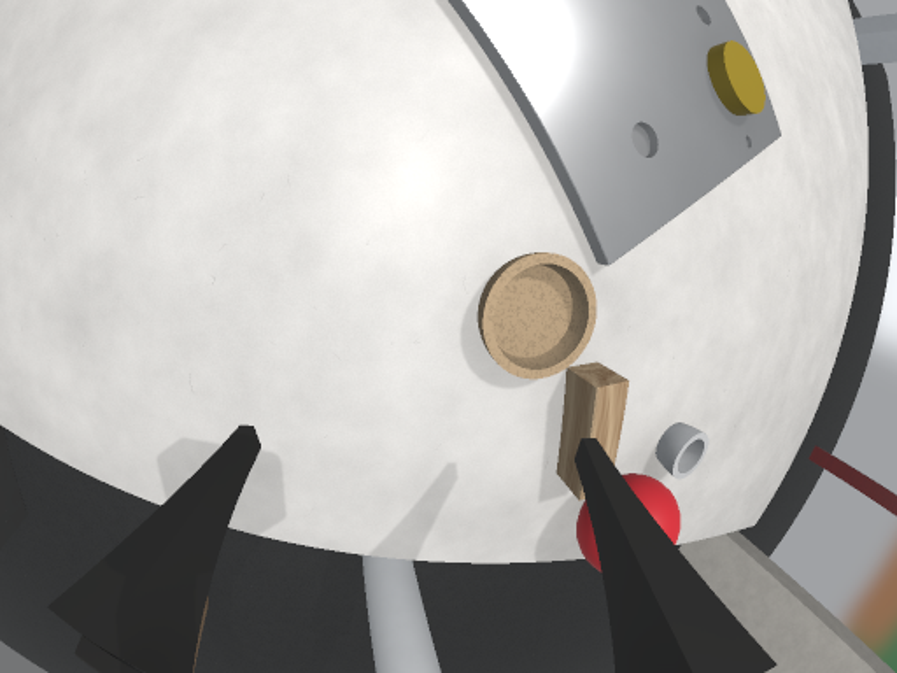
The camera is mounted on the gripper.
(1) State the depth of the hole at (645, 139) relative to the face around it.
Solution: 0.6 centimetres
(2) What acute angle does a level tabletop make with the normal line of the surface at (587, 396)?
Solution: 2°
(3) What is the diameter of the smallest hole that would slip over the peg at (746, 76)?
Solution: 4.9 centimetres
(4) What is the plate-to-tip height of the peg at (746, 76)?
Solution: 1.4 centimetres
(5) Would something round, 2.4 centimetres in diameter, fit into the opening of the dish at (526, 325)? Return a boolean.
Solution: true
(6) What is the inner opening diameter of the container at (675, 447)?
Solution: 2.7 centimetres
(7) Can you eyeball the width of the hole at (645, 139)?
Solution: 1.9 centimetres
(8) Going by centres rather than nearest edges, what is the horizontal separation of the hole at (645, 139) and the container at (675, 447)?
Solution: 19.6 centimetres
